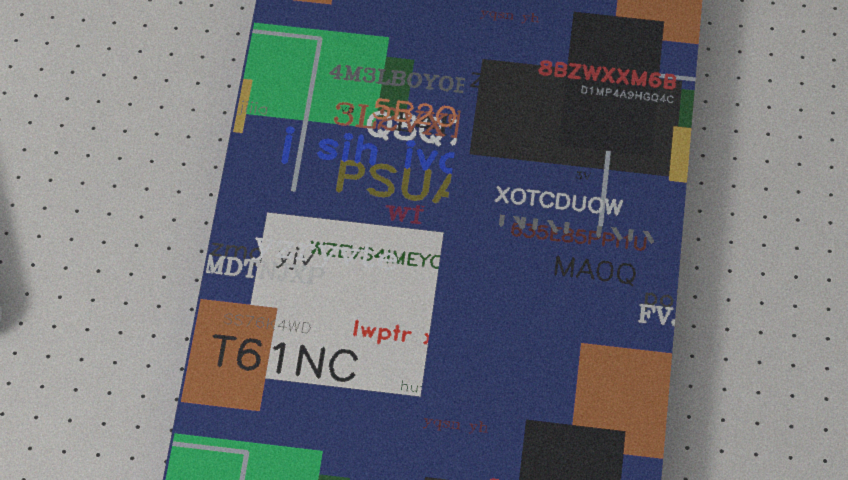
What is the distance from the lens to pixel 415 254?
70.0 cm

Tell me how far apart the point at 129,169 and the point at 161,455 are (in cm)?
9.4

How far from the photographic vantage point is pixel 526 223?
705 mm

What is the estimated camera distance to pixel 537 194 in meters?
0.710

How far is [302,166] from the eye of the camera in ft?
2.342

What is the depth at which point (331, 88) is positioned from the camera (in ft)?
2.386

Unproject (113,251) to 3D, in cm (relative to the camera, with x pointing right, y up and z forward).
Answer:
(-9.1, -0.3, 71.1)

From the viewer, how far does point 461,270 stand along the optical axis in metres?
0.697

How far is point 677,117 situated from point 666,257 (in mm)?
48

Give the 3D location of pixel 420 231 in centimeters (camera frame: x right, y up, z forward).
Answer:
(-0.1, 0.2, 70.3)

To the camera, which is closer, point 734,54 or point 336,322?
point 336,322

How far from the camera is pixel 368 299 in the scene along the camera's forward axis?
2.271 feet

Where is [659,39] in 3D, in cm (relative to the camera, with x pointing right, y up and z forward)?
(7.1, 6.1, 73.7)

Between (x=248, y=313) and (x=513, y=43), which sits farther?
(x=513, y=43)

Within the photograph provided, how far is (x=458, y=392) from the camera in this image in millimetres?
678

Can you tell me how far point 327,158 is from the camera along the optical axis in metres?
0.715

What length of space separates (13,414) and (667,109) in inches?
8.34

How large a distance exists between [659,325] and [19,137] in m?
0.200

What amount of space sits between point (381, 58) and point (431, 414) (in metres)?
0.119

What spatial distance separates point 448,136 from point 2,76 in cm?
13.9
